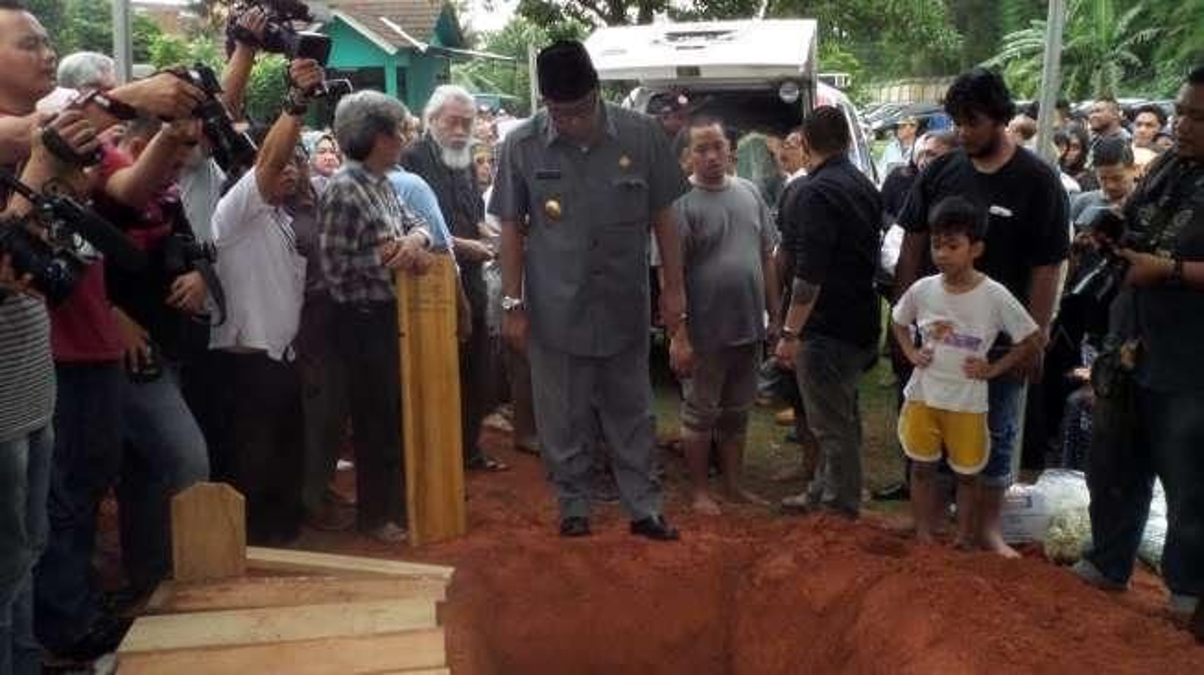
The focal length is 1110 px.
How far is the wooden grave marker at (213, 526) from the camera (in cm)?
323.4
